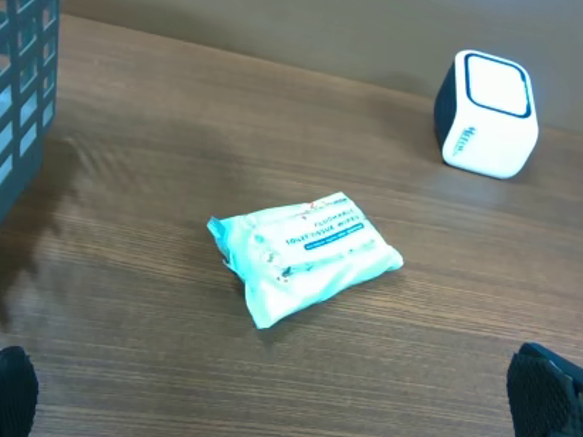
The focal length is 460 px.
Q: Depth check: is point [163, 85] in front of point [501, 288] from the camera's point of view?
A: no
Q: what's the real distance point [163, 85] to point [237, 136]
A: 4.3 inches
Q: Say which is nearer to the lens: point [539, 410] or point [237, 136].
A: point [539, 410]
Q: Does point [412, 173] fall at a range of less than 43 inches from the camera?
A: yes
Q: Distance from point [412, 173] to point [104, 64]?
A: 13.4 inches
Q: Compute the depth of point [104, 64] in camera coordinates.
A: 18.7 inches
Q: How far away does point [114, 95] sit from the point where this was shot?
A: 17.1 inches
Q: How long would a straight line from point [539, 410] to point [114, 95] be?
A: 17.3 inches
